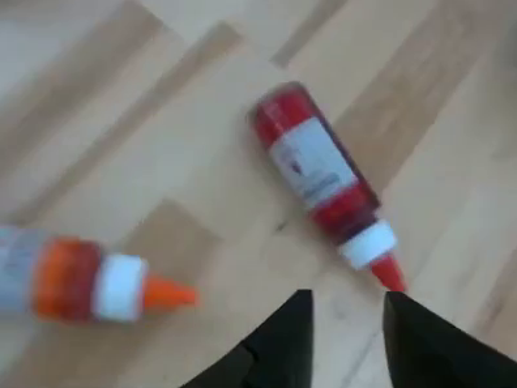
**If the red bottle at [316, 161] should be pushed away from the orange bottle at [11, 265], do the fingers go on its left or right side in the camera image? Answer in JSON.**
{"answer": "left"}

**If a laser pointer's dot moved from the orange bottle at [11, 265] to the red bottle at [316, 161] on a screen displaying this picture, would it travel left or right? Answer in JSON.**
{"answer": "right"}

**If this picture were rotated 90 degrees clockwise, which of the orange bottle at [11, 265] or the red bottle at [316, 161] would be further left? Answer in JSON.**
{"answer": "the orange bottle"}

